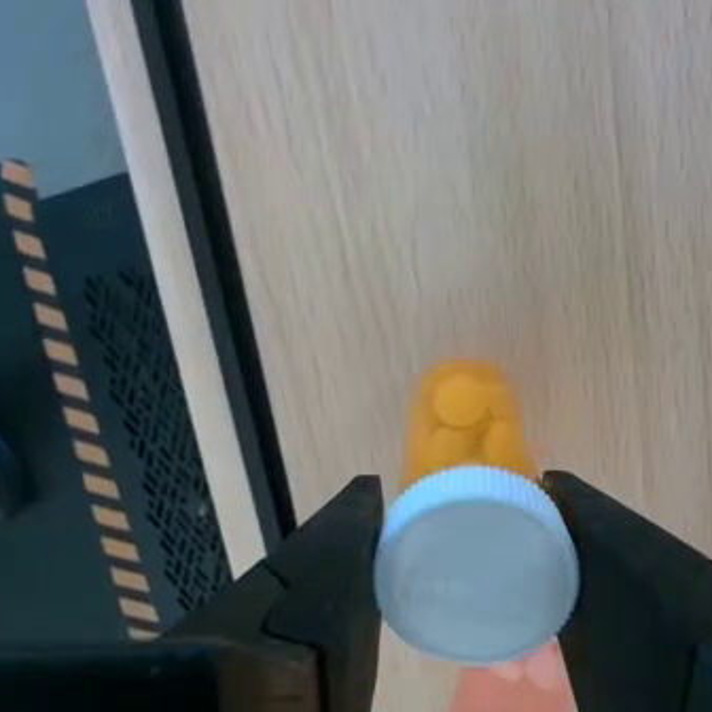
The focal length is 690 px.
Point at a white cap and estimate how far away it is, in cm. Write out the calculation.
Position in the image: (475, 560)
Opposite edges: (475, 467), (475, 664)
Apparent span = 664 - 467 = 197 px
True span ≈ 2.5 cm
Depth = focal length × true span / apparent span = 690 × 2.5 / 197 = 8.8 cm
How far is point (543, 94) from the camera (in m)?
0.131
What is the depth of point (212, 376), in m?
0.167
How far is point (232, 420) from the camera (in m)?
0.169
